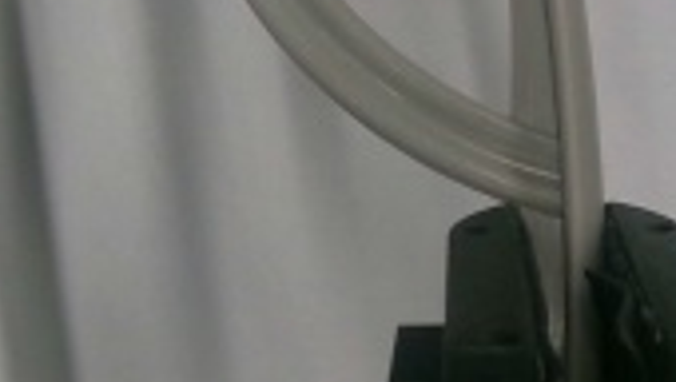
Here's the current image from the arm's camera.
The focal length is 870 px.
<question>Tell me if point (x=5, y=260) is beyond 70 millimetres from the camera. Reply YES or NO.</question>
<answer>YES</answer>
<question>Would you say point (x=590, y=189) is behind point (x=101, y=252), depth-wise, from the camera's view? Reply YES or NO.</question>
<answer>NO</answer>
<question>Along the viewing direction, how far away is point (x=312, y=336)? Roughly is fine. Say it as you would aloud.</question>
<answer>one hundred seventy-seven millimetres</answer>
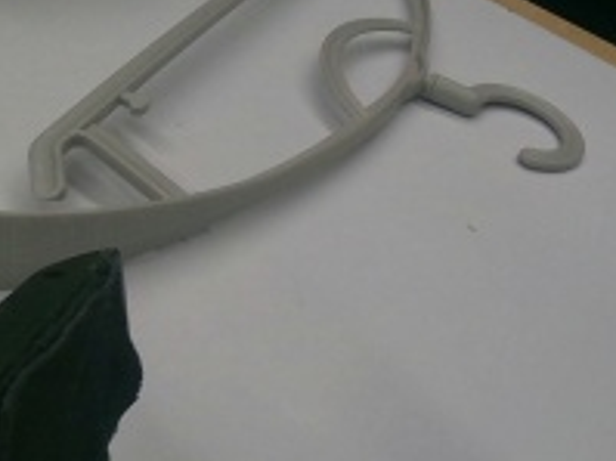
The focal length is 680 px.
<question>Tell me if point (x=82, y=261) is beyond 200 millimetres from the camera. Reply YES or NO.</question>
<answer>NO</answer>
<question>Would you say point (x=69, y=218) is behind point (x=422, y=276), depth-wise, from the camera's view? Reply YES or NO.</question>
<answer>NO</answer>
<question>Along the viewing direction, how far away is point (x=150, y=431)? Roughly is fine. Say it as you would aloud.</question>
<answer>one hundred sixty-nine millimetres</answer>
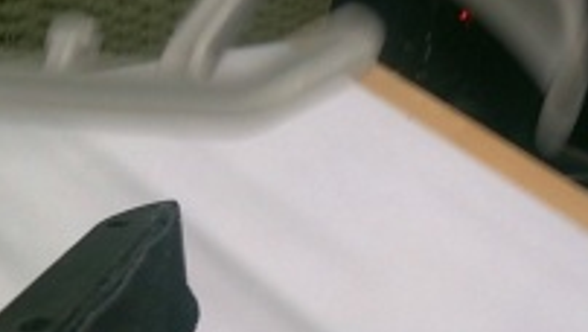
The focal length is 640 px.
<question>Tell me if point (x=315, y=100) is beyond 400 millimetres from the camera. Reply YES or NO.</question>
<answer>YES</answer>
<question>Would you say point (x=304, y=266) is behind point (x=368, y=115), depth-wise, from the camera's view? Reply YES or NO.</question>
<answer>NO</answer>
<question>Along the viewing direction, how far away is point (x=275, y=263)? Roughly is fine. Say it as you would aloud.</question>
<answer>three hundred twenty-one millimetres</answer>
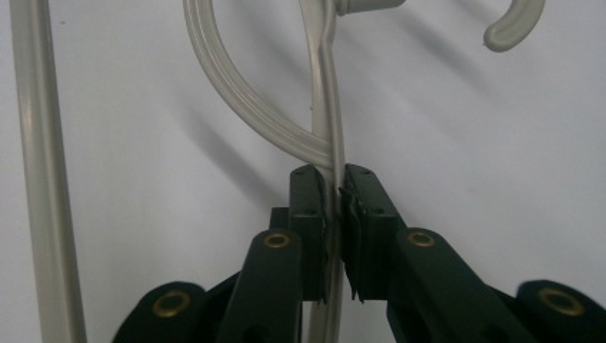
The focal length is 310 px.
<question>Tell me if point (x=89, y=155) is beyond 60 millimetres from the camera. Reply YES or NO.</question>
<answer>YES</answer>
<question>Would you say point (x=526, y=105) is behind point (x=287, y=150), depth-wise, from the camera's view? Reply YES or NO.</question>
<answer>YES</answer>
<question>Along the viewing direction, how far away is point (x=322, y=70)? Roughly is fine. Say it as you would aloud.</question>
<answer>one hundred four millimetres</answer>
